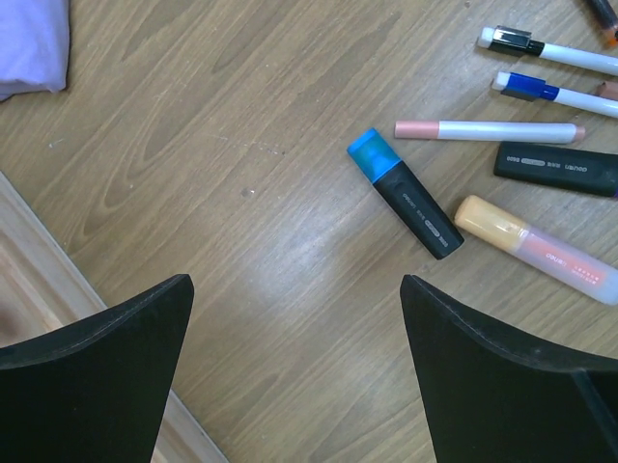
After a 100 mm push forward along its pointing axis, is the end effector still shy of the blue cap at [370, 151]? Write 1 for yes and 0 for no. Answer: 1
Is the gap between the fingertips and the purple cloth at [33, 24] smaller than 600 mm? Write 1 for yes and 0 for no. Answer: 1
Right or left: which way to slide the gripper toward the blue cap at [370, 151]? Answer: Confirmed: right.
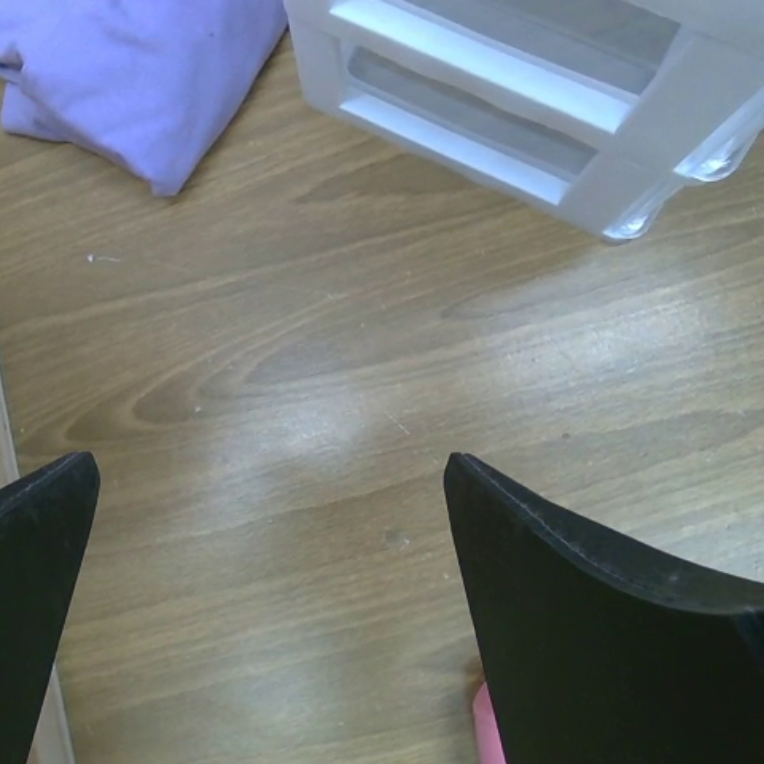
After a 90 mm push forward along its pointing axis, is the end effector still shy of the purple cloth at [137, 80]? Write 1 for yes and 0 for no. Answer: 1
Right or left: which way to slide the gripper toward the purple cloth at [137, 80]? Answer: Confirmed: left.
